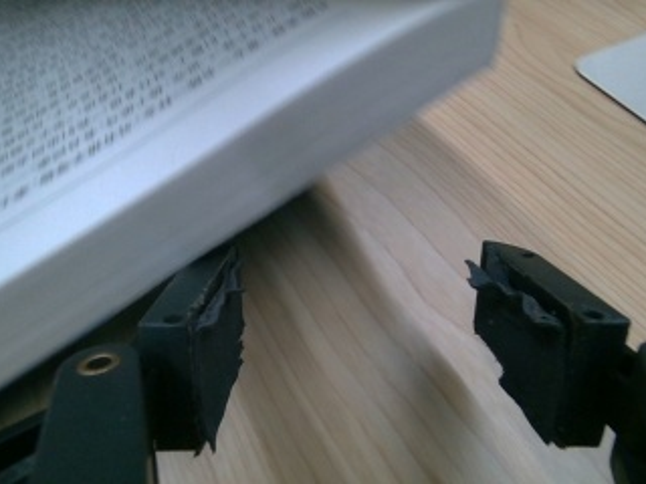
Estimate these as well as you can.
As far as I can tell, the point at 618,275 is 13.1 cm from the camera.
The point at 467,462 has a depth from the camera of 10.3 cm.
The point at 505,428 lies at roughly 10.7 cm from the camera.
Seen from the camera, the point at 406,464 lies at a depth of 10.3 cm.
Compared with the point at 338,287, the point at 566,122 is farther from the lens by 3.9 cm.
